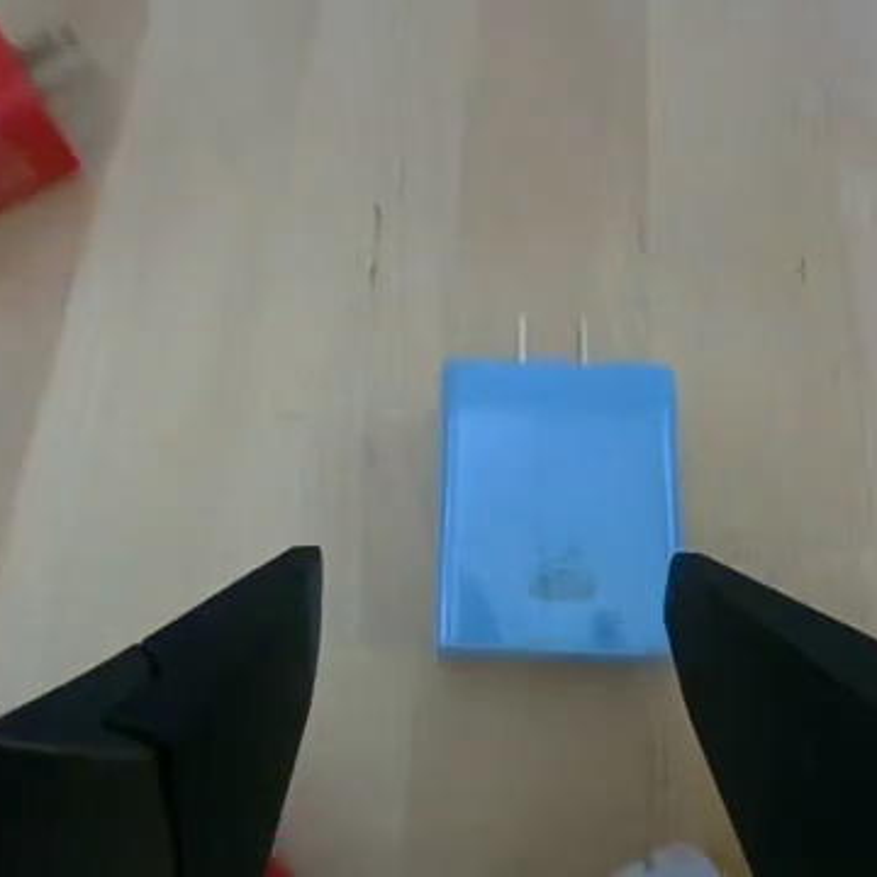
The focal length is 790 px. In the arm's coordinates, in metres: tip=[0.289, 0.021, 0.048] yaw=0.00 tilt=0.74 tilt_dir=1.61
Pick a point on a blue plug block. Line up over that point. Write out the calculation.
Blue plug block: at (559, 510)
Spot straight below the gripper: (484, 624)
Error right in the image ≈ 0.014 m
Error up in the image ≈ 0.021 m
Image right, in the arm's axes = (cos(yaw), sin(yaw)) = (cos(0.00), sin(0.00)) = (1.000, 0.000)
Image up, in the arm's axes = (-sin(yaw), cos(yaw)) = (0.000, 1.000)
Move = error right × image right + error up × image up = 0.014 × (1.000, 0.000) + 0.021 × (0.000, 1.000) = (0.014, 0.021) m
New position = tip + move = (0.289, 0.021) + (0.014, 0.021) = (0.303, 0.042) m
Length of the move = √(0.014² + 0.021²) = 0.025 m
Lined up before the move (within 0.02 m)? 0.025 ≥ 0.02, so no
